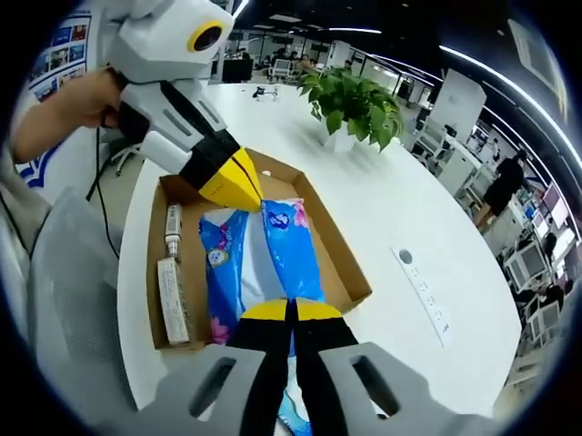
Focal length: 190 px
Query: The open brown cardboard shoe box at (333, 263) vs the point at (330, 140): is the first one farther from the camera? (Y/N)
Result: N.
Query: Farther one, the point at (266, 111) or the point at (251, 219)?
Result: point at (266, 111)
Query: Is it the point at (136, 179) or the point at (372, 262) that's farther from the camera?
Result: point at (136, 179)
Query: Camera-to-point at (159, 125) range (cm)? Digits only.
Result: 8
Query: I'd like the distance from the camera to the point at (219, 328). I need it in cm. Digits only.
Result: 11
